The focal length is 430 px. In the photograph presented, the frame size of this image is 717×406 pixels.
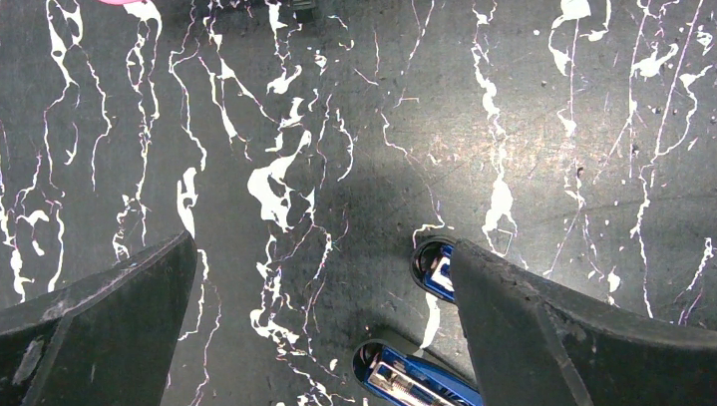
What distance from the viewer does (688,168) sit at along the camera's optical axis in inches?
8.75

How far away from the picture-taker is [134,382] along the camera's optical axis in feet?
0.333

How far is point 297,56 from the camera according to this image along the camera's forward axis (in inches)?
9.47

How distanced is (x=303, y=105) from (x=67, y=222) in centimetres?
17.2

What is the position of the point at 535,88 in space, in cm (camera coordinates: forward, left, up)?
(22.8, -9.1, 5.9)

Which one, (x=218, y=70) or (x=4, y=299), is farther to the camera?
(x=4, y=299)

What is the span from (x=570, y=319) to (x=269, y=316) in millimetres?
197

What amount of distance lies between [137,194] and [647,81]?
288mm

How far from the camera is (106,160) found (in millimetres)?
257

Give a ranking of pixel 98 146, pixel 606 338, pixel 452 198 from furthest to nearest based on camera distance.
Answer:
pixel 98 146, pixel 452 198, pixel 606 338

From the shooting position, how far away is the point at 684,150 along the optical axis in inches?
8.74

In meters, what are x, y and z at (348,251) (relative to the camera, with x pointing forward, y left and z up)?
(0.243, 0.006, -0.027)

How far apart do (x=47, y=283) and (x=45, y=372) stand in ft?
0.821

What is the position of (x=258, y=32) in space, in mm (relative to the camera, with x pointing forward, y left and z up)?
(242, 58, 98)

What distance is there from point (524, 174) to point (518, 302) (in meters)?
0.146

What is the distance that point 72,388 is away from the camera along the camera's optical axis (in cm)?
7.6

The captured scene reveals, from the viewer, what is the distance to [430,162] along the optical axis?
236mm

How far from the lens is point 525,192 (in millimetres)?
231

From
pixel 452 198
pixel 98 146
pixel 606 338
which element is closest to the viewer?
pixel 606 338

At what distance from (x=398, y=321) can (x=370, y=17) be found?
0.552ft

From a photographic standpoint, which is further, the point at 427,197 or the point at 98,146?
the point at 98,146

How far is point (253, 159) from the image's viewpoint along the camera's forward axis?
0.809ft
